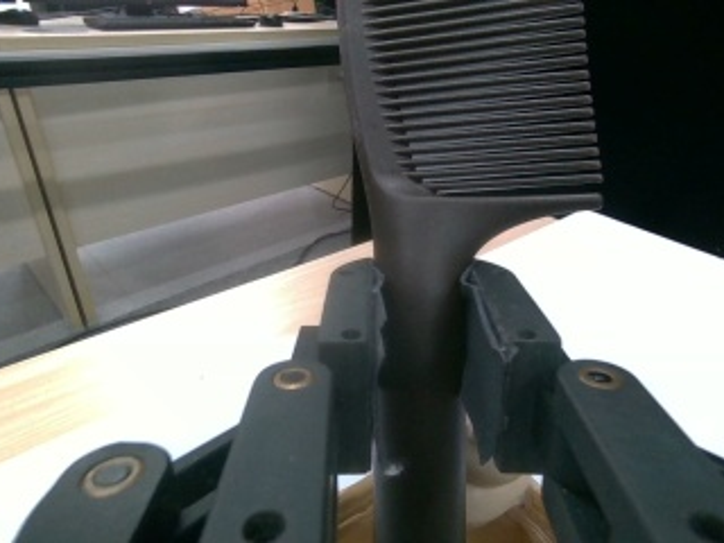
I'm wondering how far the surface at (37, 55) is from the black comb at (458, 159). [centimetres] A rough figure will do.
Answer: approx. 90 cm
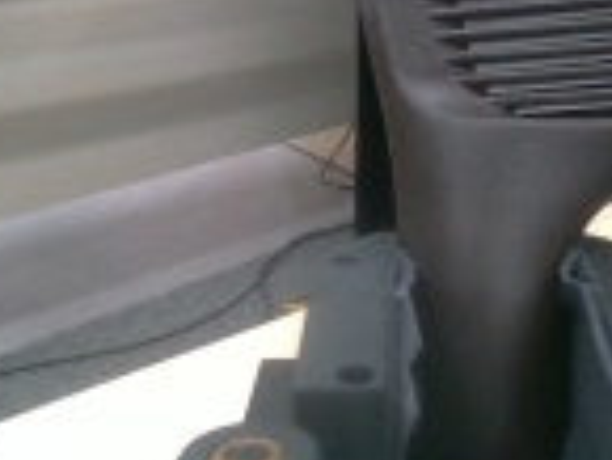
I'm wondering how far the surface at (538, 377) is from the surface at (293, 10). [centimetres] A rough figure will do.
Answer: approx. 160 cm
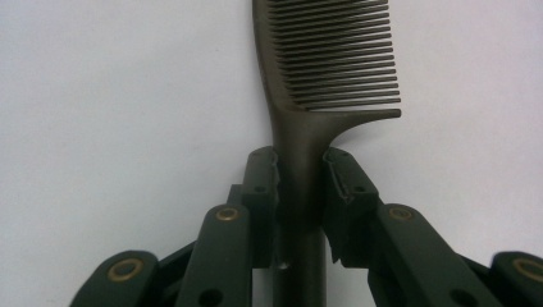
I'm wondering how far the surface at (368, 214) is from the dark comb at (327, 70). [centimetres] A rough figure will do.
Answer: approx. 5 cm
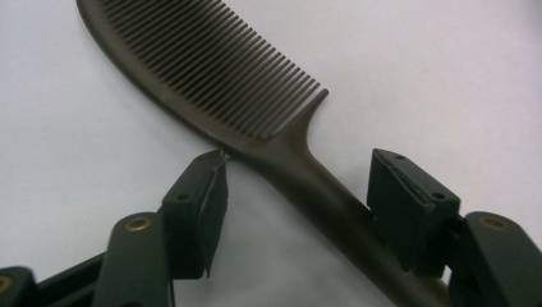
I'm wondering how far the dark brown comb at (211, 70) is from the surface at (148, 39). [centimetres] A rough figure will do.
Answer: approx. 3 cm
